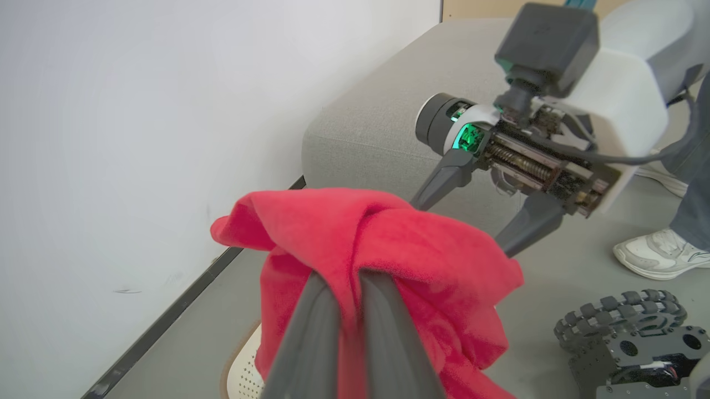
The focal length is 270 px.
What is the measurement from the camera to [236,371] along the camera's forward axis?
0.483 metres

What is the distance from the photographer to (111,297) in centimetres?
57.4

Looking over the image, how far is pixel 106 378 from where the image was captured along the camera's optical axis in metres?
0.596

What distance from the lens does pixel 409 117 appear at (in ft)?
1.939

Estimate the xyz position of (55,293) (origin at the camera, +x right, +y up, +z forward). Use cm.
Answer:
(-56.8, -19.3, 48.5)

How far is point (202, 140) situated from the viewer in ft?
2.198

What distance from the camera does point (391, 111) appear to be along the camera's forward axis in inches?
24.71

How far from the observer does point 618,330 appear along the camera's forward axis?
0.403 meters

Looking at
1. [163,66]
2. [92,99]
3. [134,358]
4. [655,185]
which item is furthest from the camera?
[655,185]

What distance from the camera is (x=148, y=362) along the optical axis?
2.127 feet

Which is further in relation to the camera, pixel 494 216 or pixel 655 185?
pixel 655 185

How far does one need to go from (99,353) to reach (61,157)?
44.5 cm

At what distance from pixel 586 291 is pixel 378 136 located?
0.586m

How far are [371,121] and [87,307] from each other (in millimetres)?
724

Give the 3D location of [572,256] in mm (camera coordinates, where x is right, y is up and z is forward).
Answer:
(545, -158, 658)

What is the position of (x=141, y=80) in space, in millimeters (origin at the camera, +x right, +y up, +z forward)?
(-423, 225, 527)

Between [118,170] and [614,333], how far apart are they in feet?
3.057

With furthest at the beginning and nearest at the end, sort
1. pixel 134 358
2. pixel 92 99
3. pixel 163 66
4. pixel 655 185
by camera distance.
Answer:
pixel 655 185 → pixel 134 358 → pixel 163 66 → pixel 92 99

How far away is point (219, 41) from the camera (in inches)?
25.11

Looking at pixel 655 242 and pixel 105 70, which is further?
pixel 655 242

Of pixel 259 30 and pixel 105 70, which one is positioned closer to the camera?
pixel 105 70

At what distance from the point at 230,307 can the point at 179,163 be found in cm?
40.0

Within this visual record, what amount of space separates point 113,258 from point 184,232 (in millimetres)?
154
